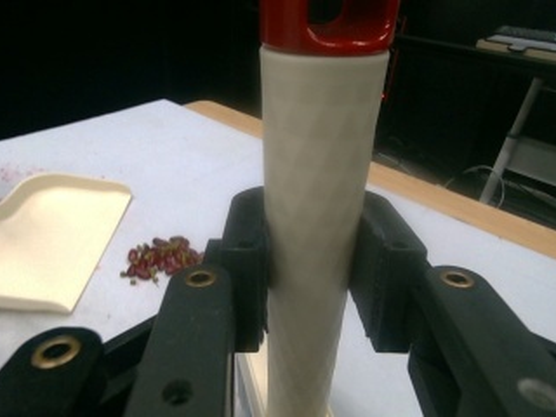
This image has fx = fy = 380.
Depth to the spot at pixel (337, 214), please. (in feet)
0.3 feet
Please tell me the depth of the spot at pixel (487, 80) as seen from the camera. (in feet)
5.0 feet
How far is the spot at pixel (84, 132) from me, looking through this camera in feet?
1.9 feet
